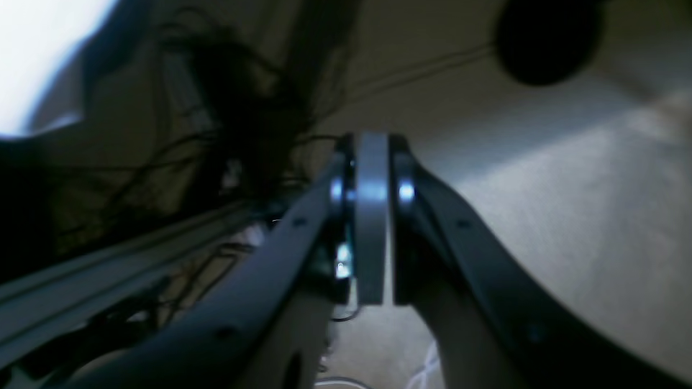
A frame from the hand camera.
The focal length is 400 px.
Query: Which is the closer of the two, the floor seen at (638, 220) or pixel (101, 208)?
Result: the floor seen at (638, 220)
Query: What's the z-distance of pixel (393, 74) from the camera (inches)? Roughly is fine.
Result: 31 inches
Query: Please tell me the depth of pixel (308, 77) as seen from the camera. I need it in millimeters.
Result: 818 millimeters
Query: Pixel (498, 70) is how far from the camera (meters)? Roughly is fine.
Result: 0.77 meters
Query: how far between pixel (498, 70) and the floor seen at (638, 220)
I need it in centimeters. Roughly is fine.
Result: 43 centimeters
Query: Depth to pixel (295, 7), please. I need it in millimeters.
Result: 800 millimeters
